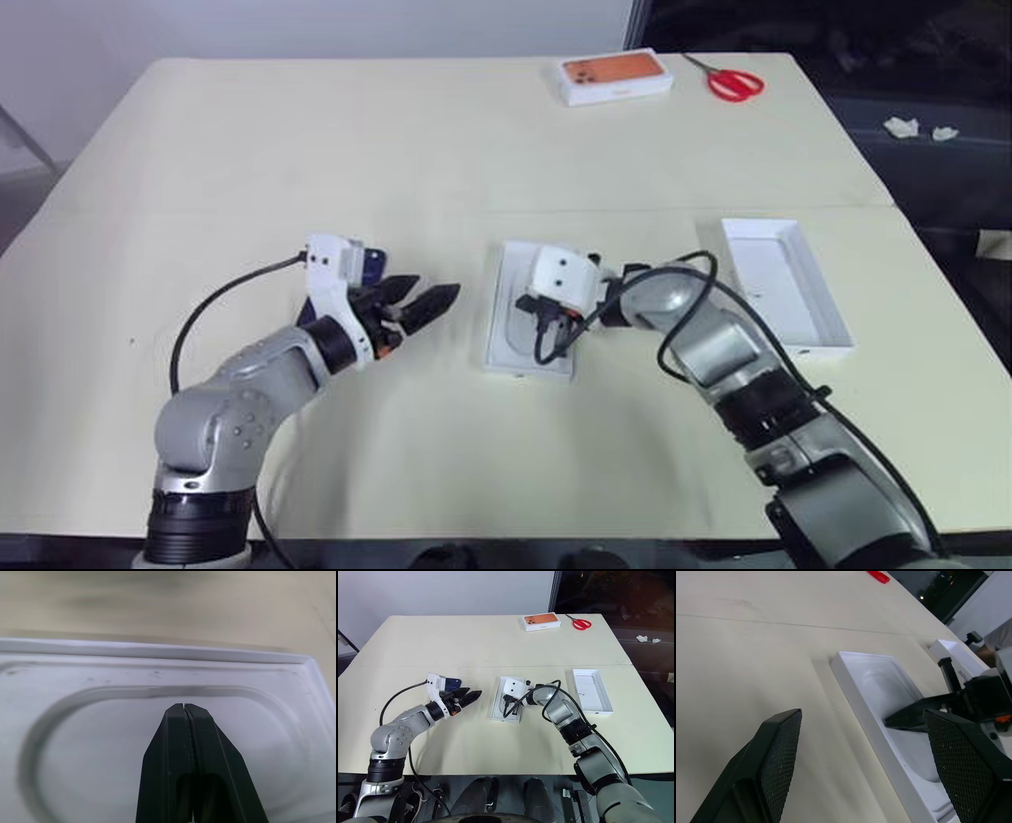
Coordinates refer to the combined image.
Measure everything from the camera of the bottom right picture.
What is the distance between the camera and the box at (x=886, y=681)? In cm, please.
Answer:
It's 26 centimeters away.
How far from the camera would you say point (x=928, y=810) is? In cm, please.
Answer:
About 16 centimeters.
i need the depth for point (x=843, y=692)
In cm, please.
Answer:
The camera is 22 centimeters from point (x=843, y=692).
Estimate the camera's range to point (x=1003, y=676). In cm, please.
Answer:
Estimated at 18 centimeters.
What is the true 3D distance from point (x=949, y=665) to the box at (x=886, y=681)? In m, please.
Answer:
Estimated: 0.07 meters.
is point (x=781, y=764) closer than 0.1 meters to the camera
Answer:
Yes
